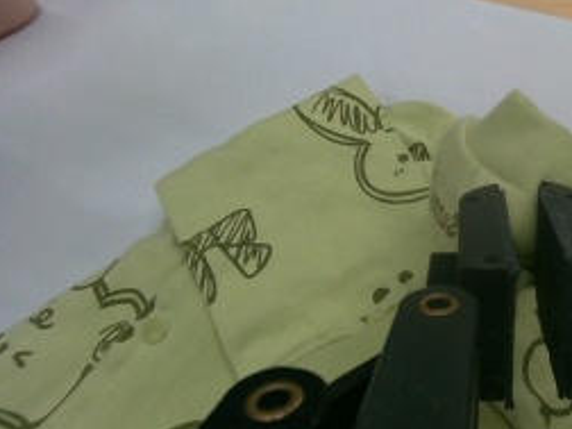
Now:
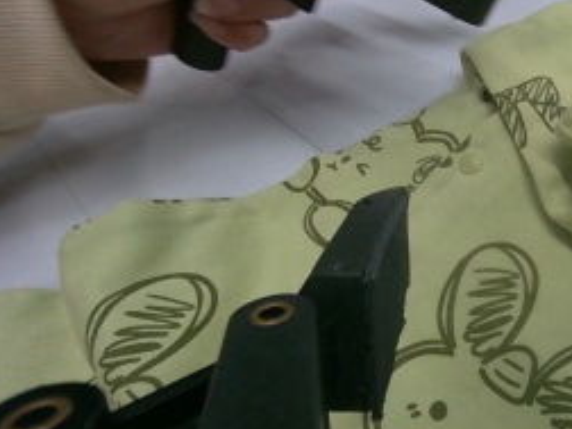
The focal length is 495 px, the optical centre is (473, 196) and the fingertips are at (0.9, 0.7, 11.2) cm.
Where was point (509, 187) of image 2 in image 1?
[200, 351]
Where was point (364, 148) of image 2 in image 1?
[29, 328]
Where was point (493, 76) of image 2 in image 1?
[184, 219]
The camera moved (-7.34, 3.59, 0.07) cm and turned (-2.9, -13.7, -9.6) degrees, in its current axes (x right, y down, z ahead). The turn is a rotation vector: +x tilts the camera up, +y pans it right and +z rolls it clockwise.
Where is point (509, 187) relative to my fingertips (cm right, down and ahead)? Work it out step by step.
Same point in image 1: (200, 351)
Lens distortion: small
With the camera's turn undone = (200, 351) rotated by (2.9, 13.7, 9.6) degrees = (324, 277)
Disparity in x = 324 - 509 = -185 px
Pixels from centre = 324 - 473 = -149 px
Depth = (focal length · move right - pixels from centre · move ahead) / disparity = (495 · (-7.34) - (-149) · 0.07) / (-185) = (-3633.3 - (-10.43)) / (-185) = -3622.87 / (-185) = 19.6 cm
Right of the camera = (x - centre x) · depth / focal length = (509 - 473) · 19.6 / 495 = 1.4 cm
Down from the camera = (y - centre y) · depth / focal length = (187 - 196) · 19.6 / 495 = -0.4 cm
Offset = (right, down, depth) - fingertips = (1.4, -0.4, 19.6) - (0.9, 0.7, 11.2) = (0.5, -1.1, 8.4) cm
If I closed now, would that point be between the fingertips? no
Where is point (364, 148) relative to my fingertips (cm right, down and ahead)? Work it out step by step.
Same point in image 1: (29, 328)
Lens distortion: small
With the camera's turn undone = (29, 328) rotated by (2.9, 13.7, 9.6) degrees = (199, 229)
Disparity in x = 199 - 364 = -165 px
Pixels from centre = 199 - 473 = -274 px
Depth = (focal length · move right - pixels from centre · move ahead) / disparity = (495 · (-7.34) - (-274) · 0.07) / (-165) = (-3633.3 - (-19.18)) / (-165) = -3614.12 / (-165) = 21.9 cm
Right of the camera = (x - centre x) · depth / focal length = (364 - 473) · 21.9 / 495 = -4.8 cm
Down from the camera = (y - centre y) · depth / focal length = (148 - 196) · 21.9 / 495 = -2.1 cm
Offset = (right, down, depth) - fingertips = (-4.8, -2.1, 21.9) - (0.9, 0.7, 11.2) = (-5.7, -2.8, 10.7) cm
If I closed now, would that point be between the fingertips? no
